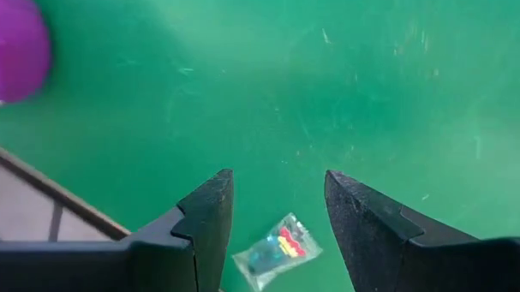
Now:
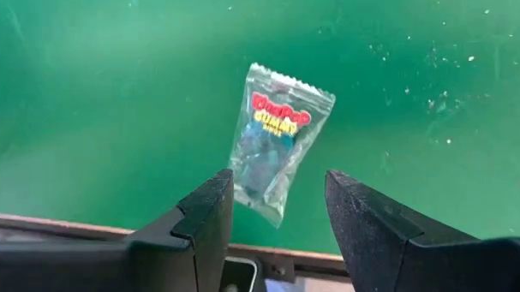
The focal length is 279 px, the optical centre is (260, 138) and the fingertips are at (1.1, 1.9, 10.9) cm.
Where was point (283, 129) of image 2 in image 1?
[289, 252]
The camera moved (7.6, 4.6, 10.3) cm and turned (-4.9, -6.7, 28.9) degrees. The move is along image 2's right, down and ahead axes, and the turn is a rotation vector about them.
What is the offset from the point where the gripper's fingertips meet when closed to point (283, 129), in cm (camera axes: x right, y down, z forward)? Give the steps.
Match in image 1: (289, 252)
Lens distortion: small
Without the rotation = (289, 252) rotated by (4.9, 6.7, -28.9) degrees = (366, 193)
Shift in x = 366 − 283 = 83 px
Pixels from centre = 366 − 260 = 106 px
Depth = (focal length × move right − pixels from centre × move ahead) / shift = (279 × 7.6 − 106 × 10.3) / 83 = (2120.4 − 1091.8) / 83 = 1028.6 / 83 = 12.4 cm
Right of the camera = (x − centre x) × depth / focal length = (283 − 260) × 12.4 / 279 = 1.0 cm
Down from the camera = (y − centre y) × depth / focal length = (129 − 138) × 12.4 / 279 = -0.4 cm
Offset = (right, down, depth) − fingertips = (1.0, -0.4, 12.4) − (1.1, 1.9, 10.9) = (-0.1, -2.3, 1.5) cm
Would closing now pinch that exact spot? no
